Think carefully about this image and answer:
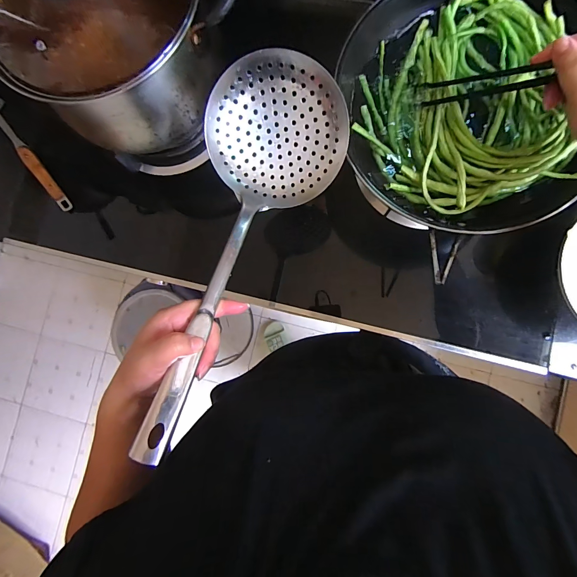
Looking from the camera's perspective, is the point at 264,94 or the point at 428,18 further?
the point at 428,18

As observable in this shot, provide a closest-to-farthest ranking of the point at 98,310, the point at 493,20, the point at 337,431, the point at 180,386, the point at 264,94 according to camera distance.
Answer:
1. the point at 337,431
2. the point at 180,386
3. the point at 264,94
4. the point at 493,20
5. the point at 98,310

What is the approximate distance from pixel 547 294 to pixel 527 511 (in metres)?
0.420

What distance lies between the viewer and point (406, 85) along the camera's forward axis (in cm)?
43.5

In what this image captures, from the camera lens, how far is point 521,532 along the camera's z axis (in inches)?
6.57

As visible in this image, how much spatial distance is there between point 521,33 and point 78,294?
167.7cm

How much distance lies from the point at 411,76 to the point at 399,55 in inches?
1.25

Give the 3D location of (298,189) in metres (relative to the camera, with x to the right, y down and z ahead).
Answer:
(0.012, -0.115, 0.376)

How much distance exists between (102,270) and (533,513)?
1555 mm

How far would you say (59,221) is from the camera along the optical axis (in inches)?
58.30

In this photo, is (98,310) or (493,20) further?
(98,310)

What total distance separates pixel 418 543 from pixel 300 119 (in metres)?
0.372

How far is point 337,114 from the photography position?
340 millimetres

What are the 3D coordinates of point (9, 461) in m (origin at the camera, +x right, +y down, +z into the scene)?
(-1.226, 0.760, 1.433)

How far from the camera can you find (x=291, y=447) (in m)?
0.226

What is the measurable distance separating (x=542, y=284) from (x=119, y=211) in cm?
172.4

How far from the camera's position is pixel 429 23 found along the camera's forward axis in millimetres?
418

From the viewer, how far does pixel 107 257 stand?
1680mm

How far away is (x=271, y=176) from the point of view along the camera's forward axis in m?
0.377

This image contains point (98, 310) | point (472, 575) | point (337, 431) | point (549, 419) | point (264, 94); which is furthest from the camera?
point (98, 310)

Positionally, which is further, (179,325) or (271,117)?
(271,117)

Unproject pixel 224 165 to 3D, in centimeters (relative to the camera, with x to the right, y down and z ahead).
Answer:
(-7.0, -13.6, 36.0)

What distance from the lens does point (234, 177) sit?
0.366 m
